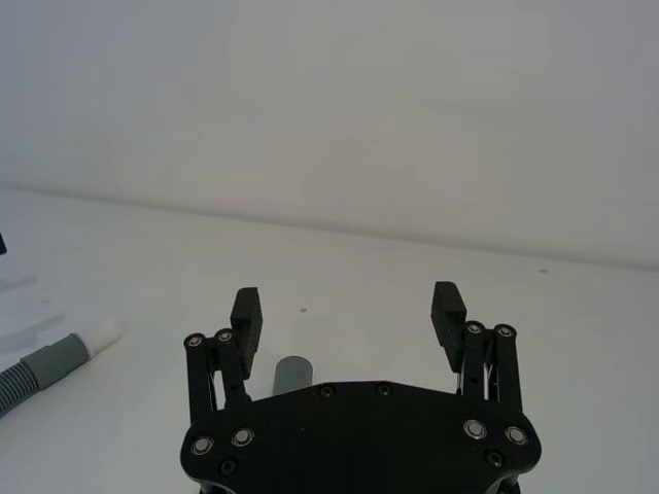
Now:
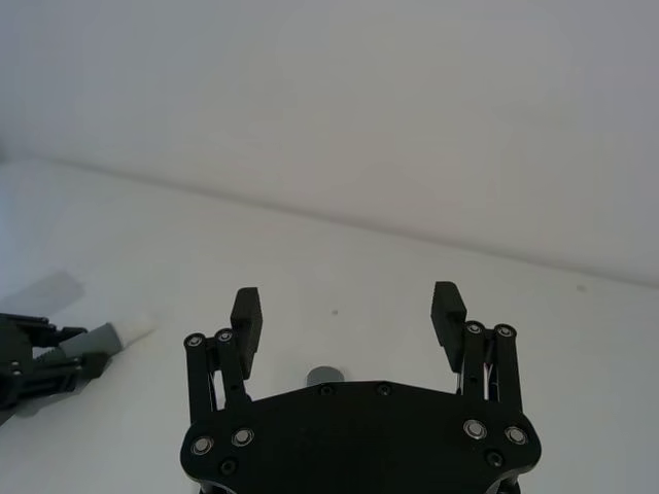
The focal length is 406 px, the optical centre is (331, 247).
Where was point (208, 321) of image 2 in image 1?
[177, 325]
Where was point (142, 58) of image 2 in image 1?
[97, 77]
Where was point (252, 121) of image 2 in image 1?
[211, 132]
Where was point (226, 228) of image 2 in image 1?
[192, 239]
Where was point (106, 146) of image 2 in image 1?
[67, 168]
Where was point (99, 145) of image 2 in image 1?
[60, 167]
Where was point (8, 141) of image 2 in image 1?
out of view
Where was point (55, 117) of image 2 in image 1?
[12, 143]
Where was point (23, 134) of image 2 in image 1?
out of view
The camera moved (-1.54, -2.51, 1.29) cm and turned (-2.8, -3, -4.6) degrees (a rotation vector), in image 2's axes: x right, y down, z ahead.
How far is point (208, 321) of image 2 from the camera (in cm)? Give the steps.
Match in image 1: (177, 325)
Lens distortion: small
Without the rotation = (177, 325) rotated by (2.8, 3, 4.6) degrees = (197, 292)
Disparity in y = 292 - 321 = -29 px
Pixels from centre = 292 - 247 = 45 px
Depth = (focal length × move down - pixels from centre × move ahead) / disparity = (406 × (-2.51) - 45 × 1.29) / (-29) = (-1019.06 - 58.05) / (-29) = -1077.11 / (-29) = 37.1 cm
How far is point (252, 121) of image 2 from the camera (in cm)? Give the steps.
Match in image 1: (211, 132)
Lens distortion: small
Without the rotation = (211, 132) rotated by (2.8, 3, 4.6) degrees = (242, 103)
Disparity in y = 103 - 121 = -18 px
Pixels from centre = 103 - 247 = -144 px
Depth = (focal length × move down - pixels from centre × move ahead) / disparity = (406 × (-2.51) - (-144) × 1.29) / (-18) = (-1019.06 - (-185.76)) / (-18) = -833.3 / (-18) = 46.3 cm
